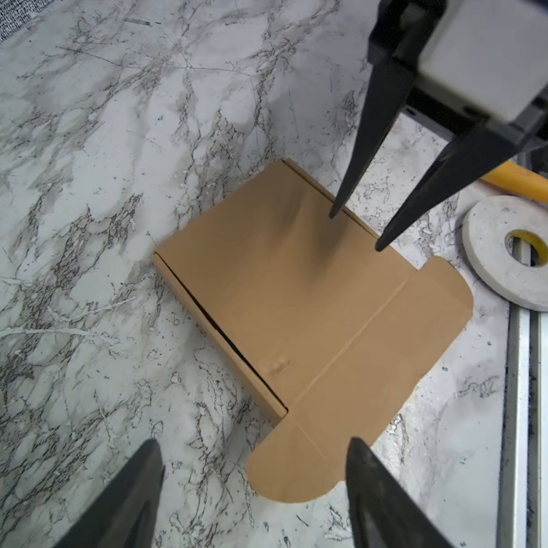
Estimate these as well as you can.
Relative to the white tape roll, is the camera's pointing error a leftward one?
yes
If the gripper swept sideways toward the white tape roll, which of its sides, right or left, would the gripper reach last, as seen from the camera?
right
